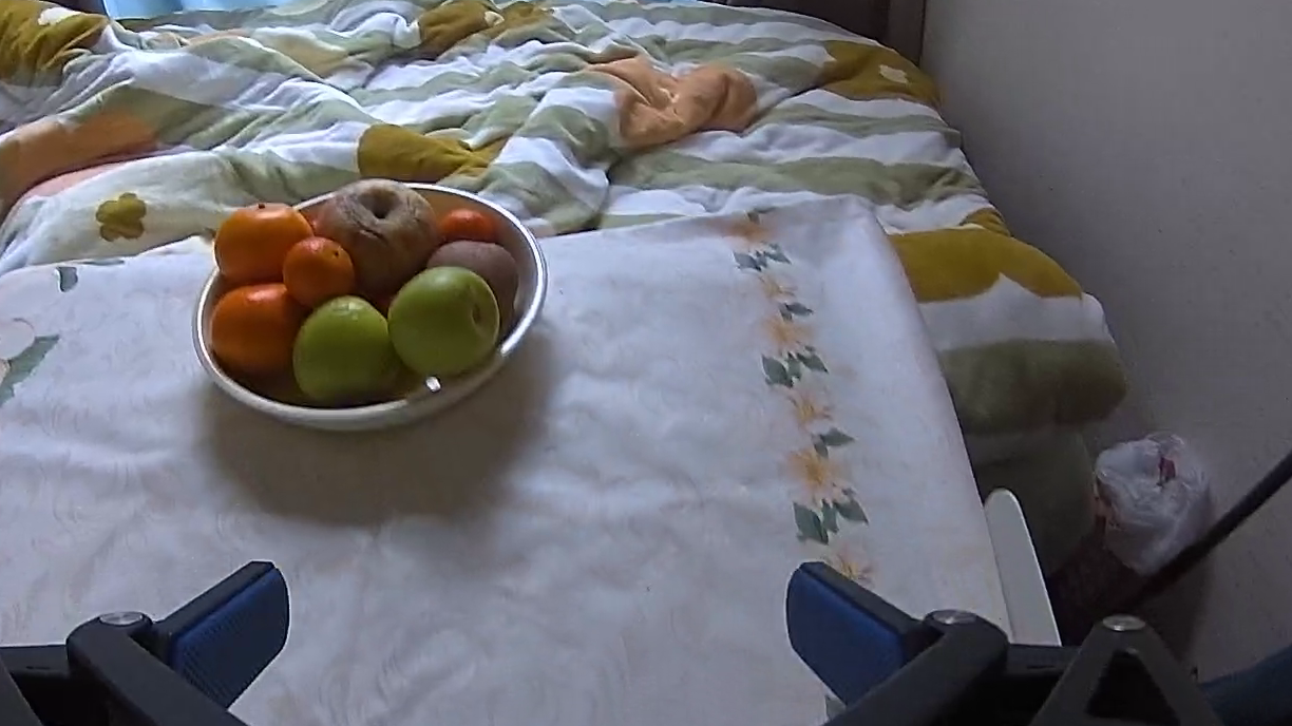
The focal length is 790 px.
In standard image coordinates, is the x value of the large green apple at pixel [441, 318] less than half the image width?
Yes.
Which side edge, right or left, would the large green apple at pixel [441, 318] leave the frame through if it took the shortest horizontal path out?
Left.
